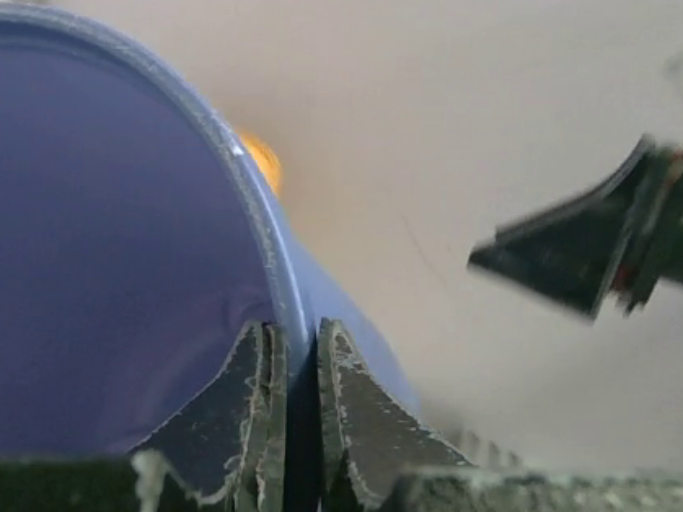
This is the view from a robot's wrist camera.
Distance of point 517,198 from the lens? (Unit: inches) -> 31.7 in
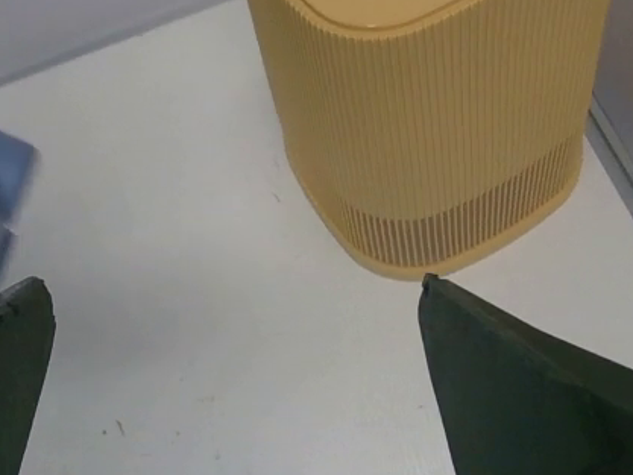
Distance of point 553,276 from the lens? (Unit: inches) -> 24.0 in
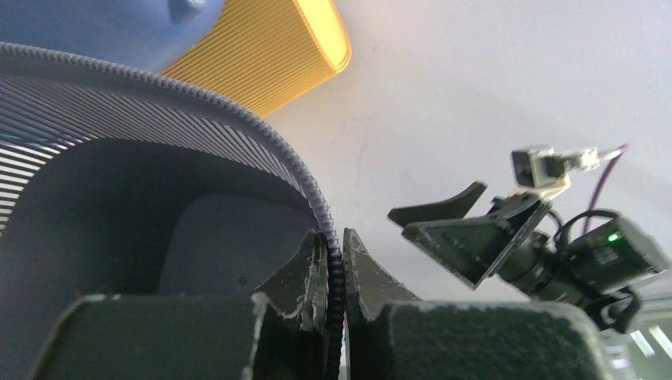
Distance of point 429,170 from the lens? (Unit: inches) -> 28.9 in
